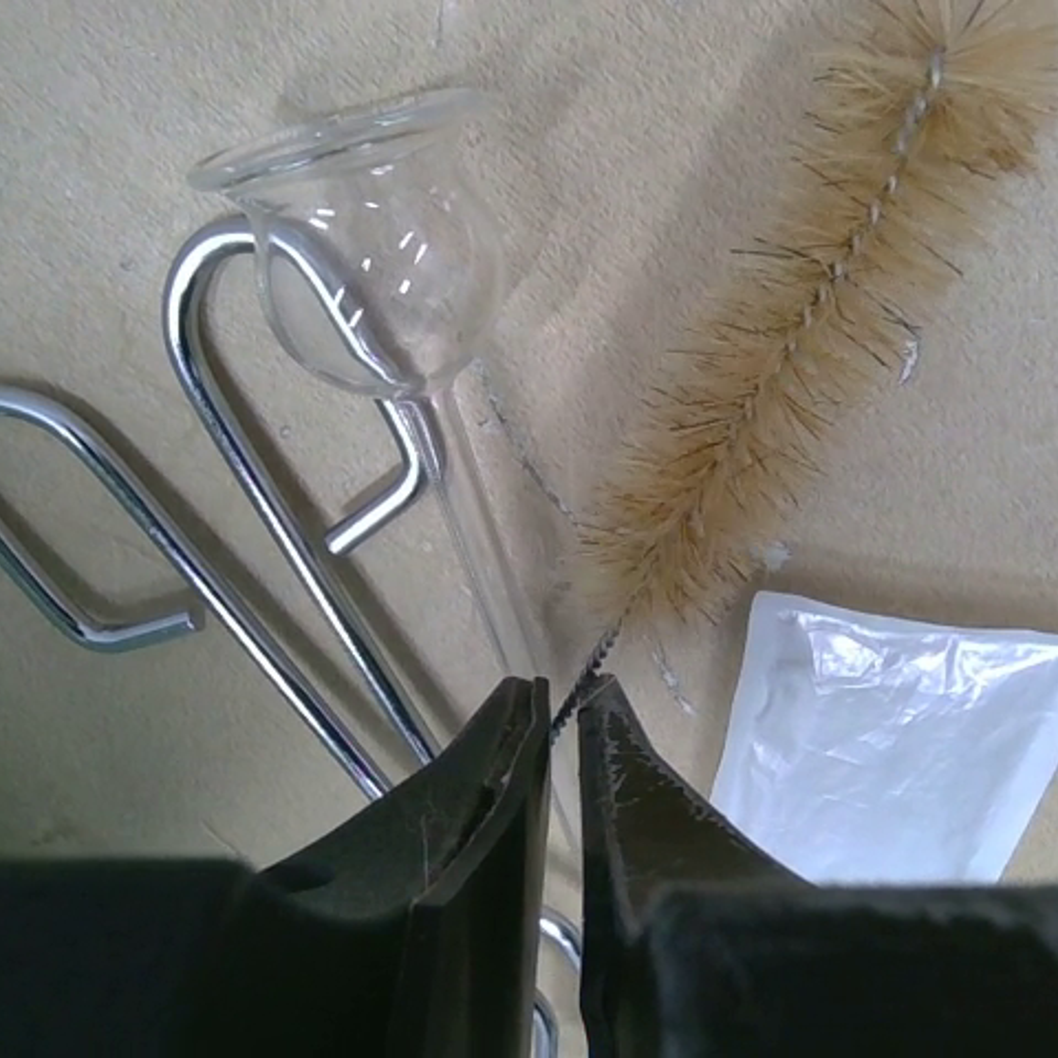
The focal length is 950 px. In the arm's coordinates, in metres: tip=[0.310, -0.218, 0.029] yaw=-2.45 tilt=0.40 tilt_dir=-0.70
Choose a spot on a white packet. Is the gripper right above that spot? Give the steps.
White packet: at (902, 728)
Spot straight below the gripper: (575, 643)
Error right in the image ~ 0.058 m
Error up in the image ~ -0.015 m
Image right, in the arm's axes = (cos(yaw), sin(yaw)) = (cos(-2.45), sin(-2.45)) = (-0.770, -0.638)
Image up, in the arm's axes = (-sin(yaw), cos(yaw)) = (0.638, -0.770)
Move = error right * image right + error up * image up = 0.058 * (-0.770, -0.638) + (-0.015) * (0.638, -0.770) = (-0.054, -0.025) m
Target = tip + move = (0.310, -0.218) + (-0.054, -0.025) = (0.256, -0.243) m
Length of the move = sqrt((-0.054)**2 + (-0.025)**2) = 0.060 m
Lined up (within 0.02 m)? 0.060 >= 0.02, so no
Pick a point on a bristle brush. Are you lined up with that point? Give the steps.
Bristle brush: at (812, 287)
Spot straight below the gripper: (575, 643)
Error right in the image ~ 0.035 m
Error up in the image ~ 0.061 m
Image right, in the arm's axes = (cos(yaw), sin(yaw)) = (cos(-2.45), sin(-2.45)) = (-0.770, -0.638)
Image up, in the arm's axes = (-sin(yaw), cos(yaw)) = (0.638, -0.770)
Move = error right * image right + error up * image up = 0.035 * (-0.770, -0.638) + 0.061 * (0.638, -0.770) = (0.012, -0.069) m
Target = tip + move = (0.310, -0.218) + (0.012, -0.069) = (0.322, -0.287) m
Length of the move = sqrt(0.012**2 + (-0.069)**2) = 0.070 m
Lined up (within 0.02 m)? 0.070 >= 0.02, so no
